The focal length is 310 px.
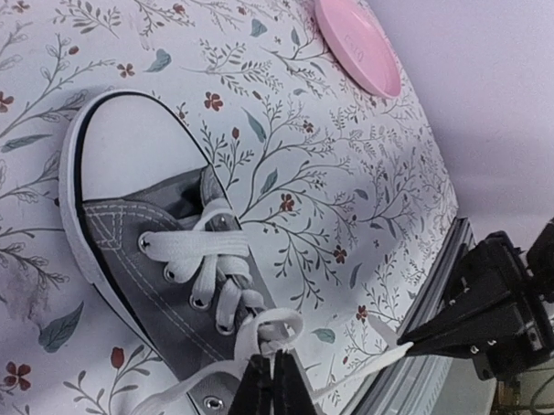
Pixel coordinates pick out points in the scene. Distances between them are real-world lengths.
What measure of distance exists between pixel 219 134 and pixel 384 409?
311mm

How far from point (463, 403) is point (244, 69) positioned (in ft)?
2.178

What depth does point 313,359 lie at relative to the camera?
0.727 ft

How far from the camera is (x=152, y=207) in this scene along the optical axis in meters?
0.121

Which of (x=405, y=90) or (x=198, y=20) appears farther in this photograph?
(x=405, y=90)

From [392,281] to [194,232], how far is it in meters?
0.277

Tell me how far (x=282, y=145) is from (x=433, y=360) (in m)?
0.361

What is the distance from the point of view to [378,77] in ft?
1.425

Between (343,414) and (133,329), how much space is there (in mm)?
202

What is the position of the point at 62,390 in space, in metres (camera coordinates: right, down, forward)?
(-0.103, 0.089, 0.108)

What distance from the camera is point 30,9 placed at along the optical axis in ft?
0.423

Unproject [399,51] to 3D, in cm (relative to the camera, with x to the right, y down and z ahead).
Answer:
(27.7, -35.1, 60.9)

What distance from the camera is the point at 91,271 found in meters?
0.120

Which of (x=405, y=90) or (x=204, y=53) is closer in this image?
(x=204, y=53)

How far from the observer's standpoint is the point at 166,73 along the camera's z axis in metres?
0.195

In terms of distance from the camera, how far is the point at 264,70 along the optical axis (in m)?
0.267

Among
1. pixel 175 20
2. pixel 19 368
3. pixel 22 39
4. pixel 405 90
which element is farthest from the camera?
pixel 405 90

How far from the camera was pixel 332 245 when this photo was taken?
0.885ft

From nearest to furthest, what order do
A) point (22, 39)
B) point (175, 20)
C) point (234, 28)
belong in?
1. point (22, 39)
2. point (175, 20)
3. point (234, 28)

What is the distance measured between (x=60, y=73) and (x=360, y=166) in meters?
0.296

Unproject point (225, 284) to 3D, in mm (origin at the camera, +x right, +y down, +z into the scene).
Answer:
(-21, 32, 124)

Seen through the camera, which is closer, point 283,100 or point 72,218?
point 72,218

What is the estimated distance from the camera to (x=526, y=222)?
0.564 meters
